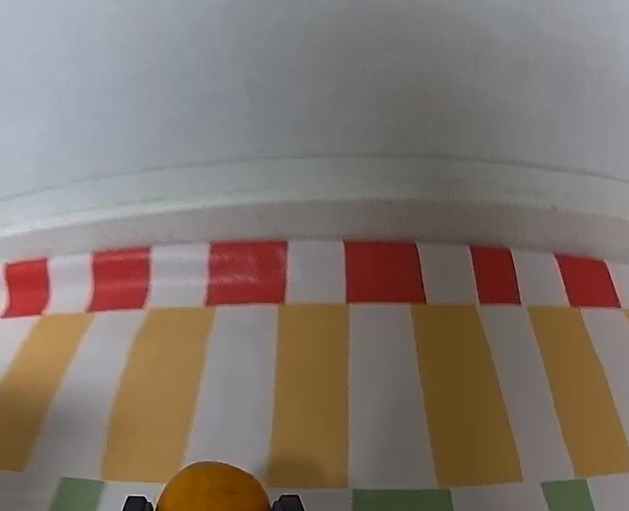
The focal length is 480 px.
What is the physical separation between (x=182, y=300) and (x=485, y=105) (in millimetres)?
203

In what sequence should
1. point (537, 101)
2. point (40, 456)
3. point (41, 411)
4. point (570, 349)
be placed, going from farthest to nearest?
point (537, 101), point (570, 349), point (41, 411), point (40, 456)

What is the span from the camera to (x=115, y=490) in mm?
152

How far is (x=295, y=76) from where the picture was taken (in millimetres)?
237

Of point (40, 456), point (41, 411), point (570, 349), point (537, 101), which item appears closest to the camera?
point (40, 456)

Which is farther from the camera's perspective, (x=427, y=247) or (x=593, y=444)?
(x=427, y=247)

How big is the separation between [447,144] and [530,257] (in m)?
0.081

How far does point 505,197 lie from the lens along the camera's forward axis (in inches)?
10.41

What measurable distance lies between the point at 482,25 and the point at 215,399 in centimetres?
23.4

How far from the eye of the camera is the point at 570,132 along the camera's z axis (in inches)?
10.02

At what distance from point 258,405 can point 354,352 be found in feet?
0.175

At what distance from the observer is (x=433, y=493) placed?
0.155m

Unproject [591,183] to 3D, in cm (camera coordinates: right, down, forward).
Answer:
(18.0, -5.8, 26.9)

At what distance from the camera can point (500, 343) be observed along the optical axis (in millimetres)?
223

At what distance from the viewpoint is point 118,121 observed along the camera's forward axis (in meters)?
0.240

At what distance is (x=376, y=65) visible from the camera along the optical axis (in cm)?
23.5

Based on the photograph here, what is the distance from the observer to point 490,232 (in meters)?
0.269

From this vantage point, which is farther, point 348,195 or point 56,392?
point 348,195

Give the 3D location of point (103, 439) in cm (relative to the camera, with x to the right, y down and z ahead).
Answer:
(-8.7, 7.5, 17.2)

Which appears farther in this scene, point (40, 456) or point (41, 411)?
point (41, 411)

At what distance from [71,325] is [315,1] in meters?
0.216

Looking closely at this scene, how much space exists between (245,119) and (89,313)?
0.139m

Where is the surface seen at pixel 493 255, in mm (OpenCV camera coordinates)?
(106, -5, 267)
